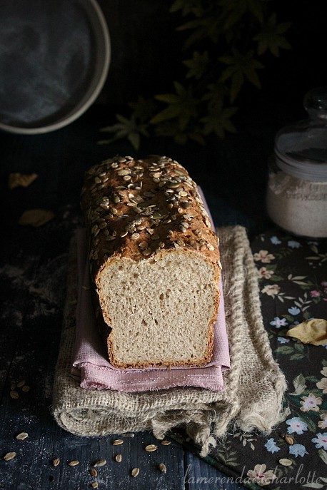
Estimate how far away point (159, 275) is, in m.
0.934
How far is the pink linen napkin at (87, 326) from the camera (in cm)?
94.5
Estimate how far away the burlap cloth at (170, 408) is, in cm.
93.0
